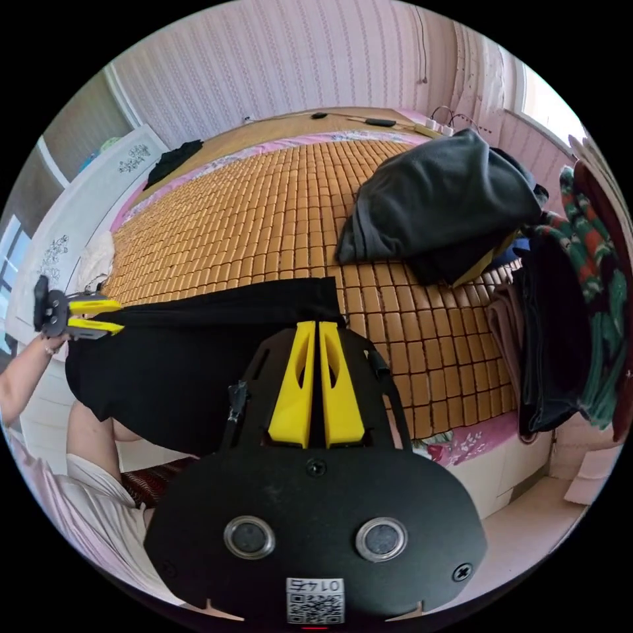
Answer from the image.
Comparing how far the spot at x=188, y=233 and the spot at x=437, y=366 are from the camera, the farther is the spot at x=188, y=233.
The direct distance between the spot at x=330, y=292 and the spot at x=204, y=246 works out to 29.8 cm.
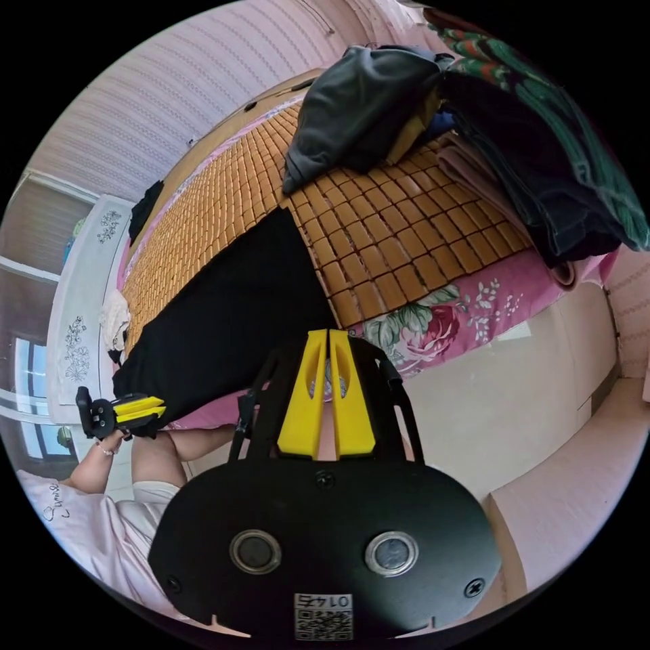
Comparing how far the spot at x=473, y=290 and the spot at x=348, y=227 are from the camera, the farther is the spot at x=348, y=227.
The direct distance between the spot at x=293, y=173 and the spot at x=460, y=193 works out to 23.6 cm.
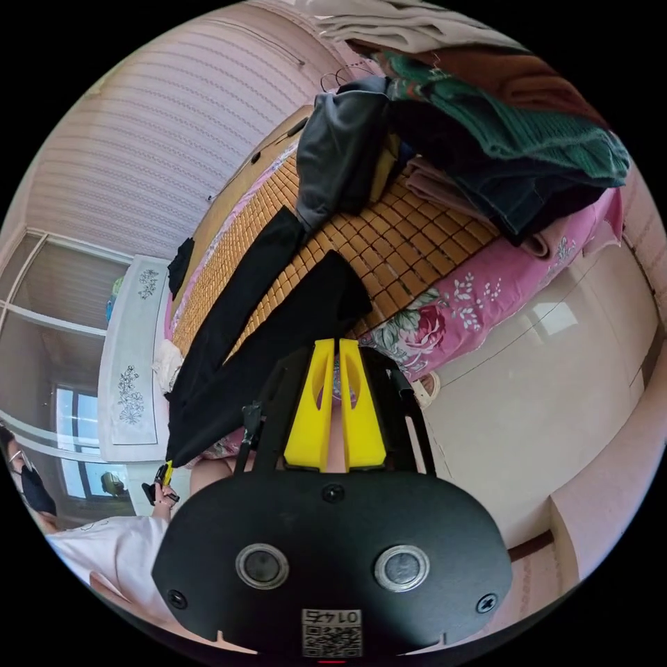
Comparing how far the spot at x=304, y=196 and the spot at x=364, y=234 are from the camera, the farther is the spot at x=304, y=196.
The direct distance between the spot at x=472, y=280 and the spot at x=267, y=188 works out to 76.8 cm.
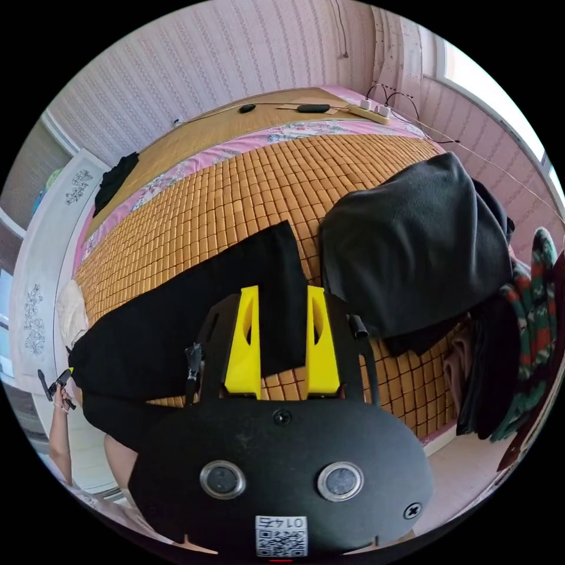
Comparing how far the spot at x=362, y=426 and the spot at x=298, y=267 are from the camera, the farther is the spot at x=298, y=267.
The direct distance between the spot at x=298, y=267 and the spot at x=256, y=259 works out to 7.2 cm.
